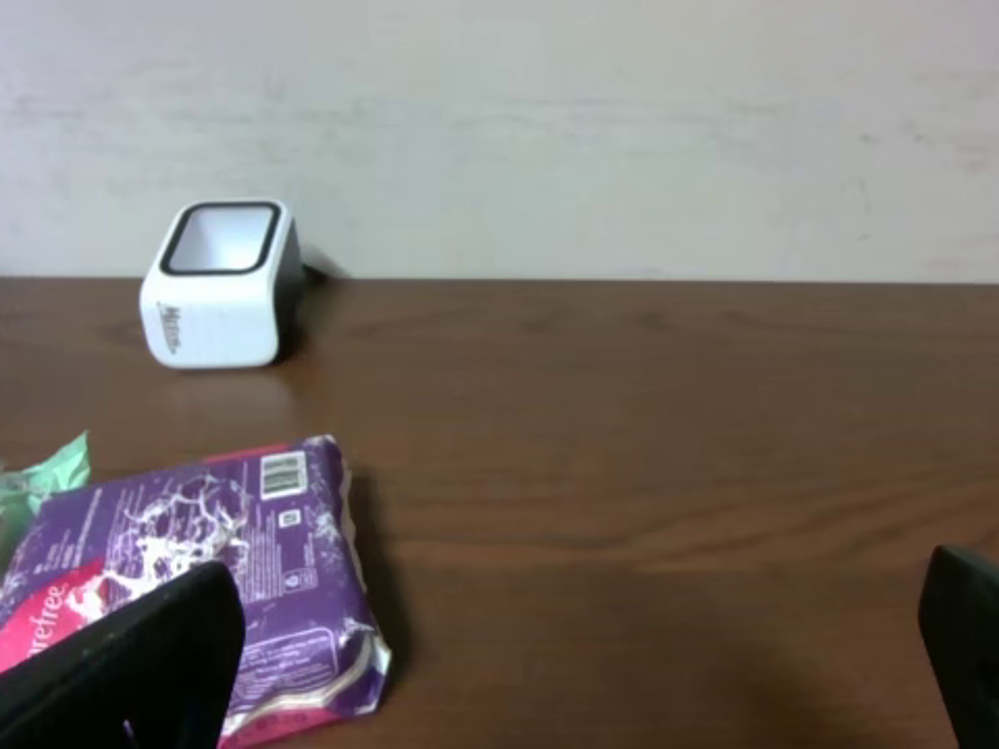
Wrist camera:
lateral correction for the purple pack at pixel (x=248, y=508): left by 0.128 m
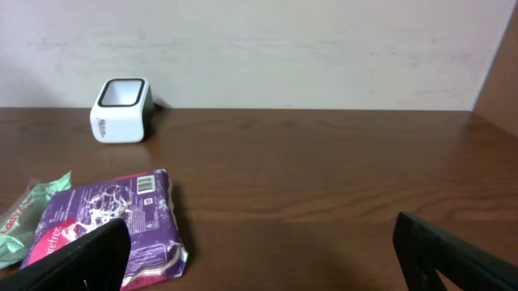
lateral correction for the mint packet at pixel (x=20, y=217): left by 0.232 m
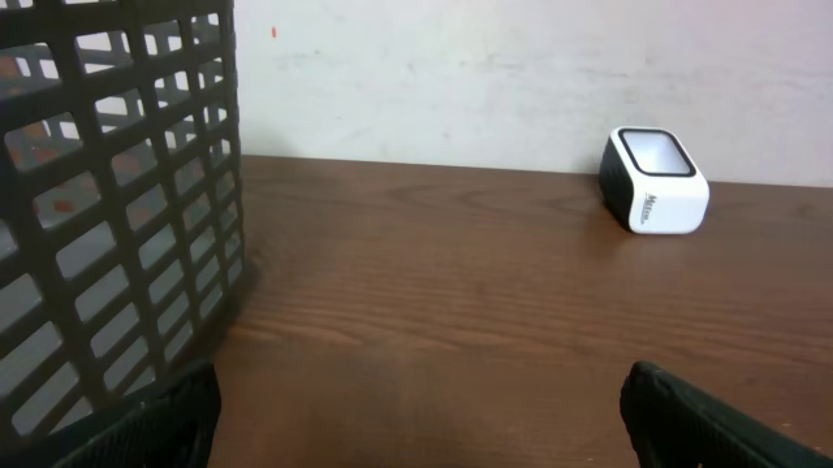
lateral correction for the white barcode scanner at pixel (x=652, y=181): right by 0.243 m
